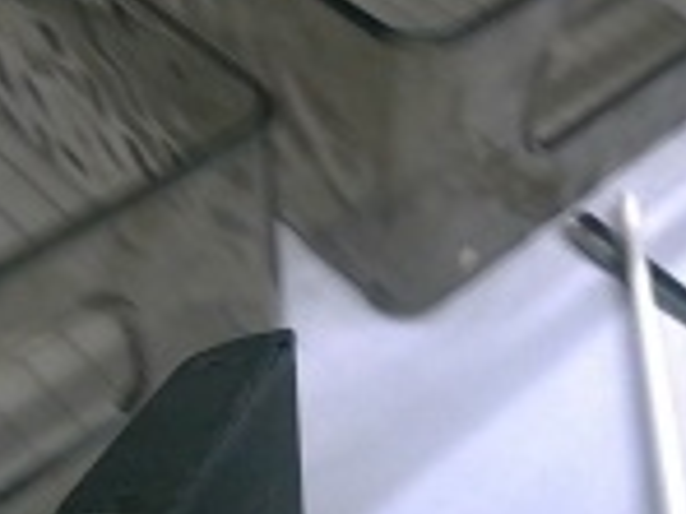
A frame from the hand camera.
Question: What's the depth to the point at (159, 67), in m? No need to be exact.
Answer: Roughly 0.19 metres.

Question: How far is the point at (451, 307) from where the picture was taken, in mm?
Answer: 234 millimetres.

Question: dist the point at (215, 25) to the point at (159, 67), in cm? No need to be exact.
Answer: Close to 4 centimetres.

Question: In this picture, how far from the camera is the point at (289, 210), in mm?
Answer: Its depth is about 244 millimetres.

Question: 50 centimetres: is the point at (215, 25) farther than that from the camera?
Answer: Nope

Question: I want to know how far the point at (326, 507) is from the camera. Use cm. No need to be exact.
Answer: Around 20 centimetres.

